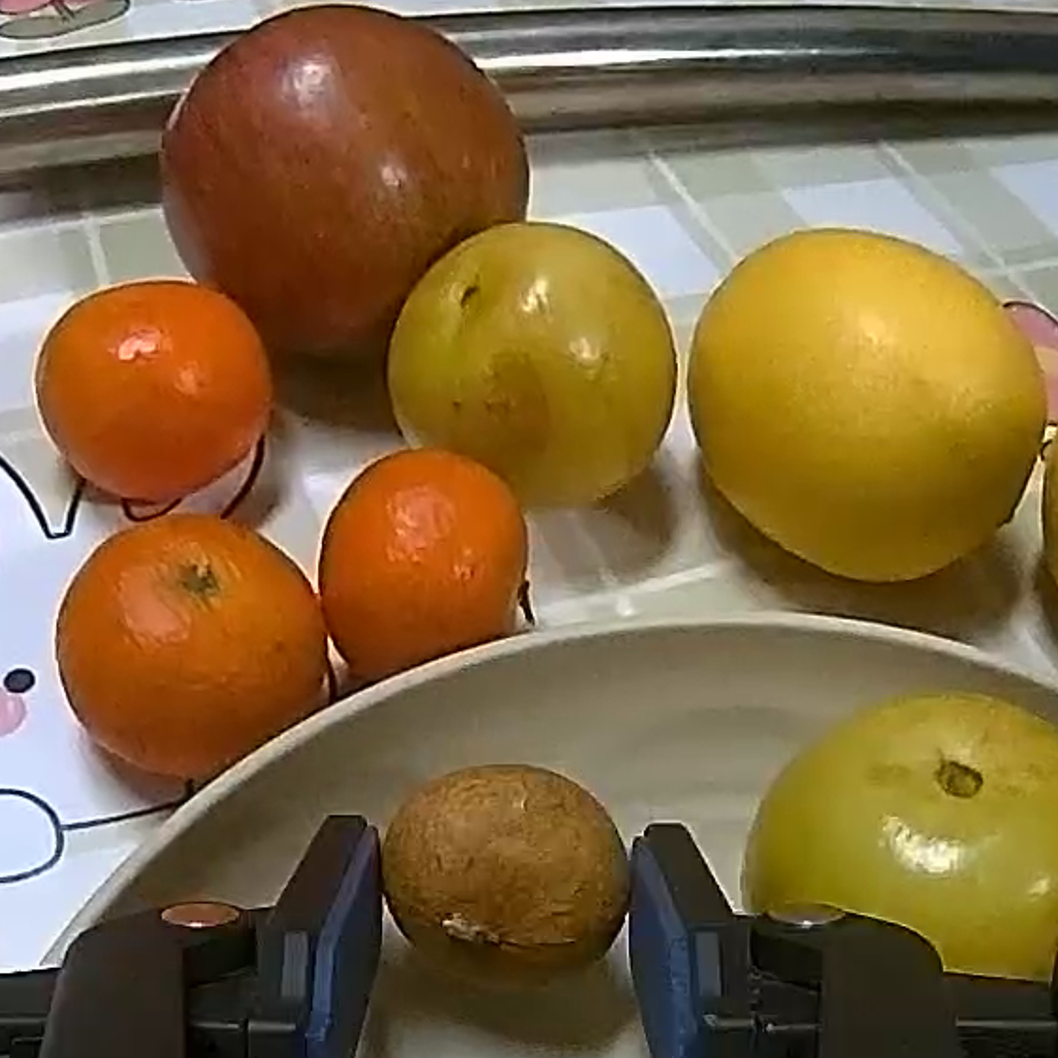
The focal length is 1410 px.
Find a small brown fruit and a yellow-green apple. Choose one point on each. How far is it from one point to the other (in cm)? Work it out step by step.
Small brown fruit: at (505, 870), depth: about 14.0 cm
Yellow-green apple: at (533, 362), depth: about 20.9 cm
Difference across the image: about 5.9 cm
Depth difference = 20.9 - 14.0 = 6.9 cm
Distance = sqrt(difference across the image^2 + depth difference^2) = sqrt(5.9^2 + 6.9^2) = 9.1 cm
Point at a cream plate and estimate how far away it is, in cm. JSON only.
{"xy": [674, 701], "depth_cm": 18.6}
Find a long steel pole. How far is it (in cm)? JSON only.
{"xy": [712, 51], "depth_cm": 31.3}
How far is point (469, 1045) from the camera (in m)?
0.164
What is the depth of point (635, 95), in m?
0.311
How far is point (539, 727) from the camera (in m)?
0.182
